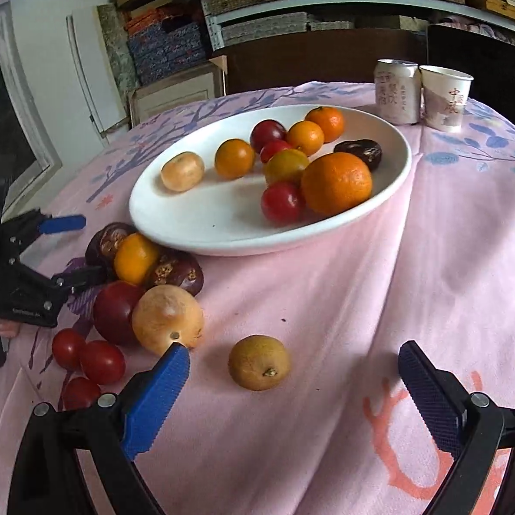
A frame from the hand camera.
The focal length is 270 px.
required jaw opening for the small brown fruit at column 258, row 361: 0.028 m
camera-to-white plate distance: 0.206 m
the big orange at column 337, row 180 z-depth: 0.150 m
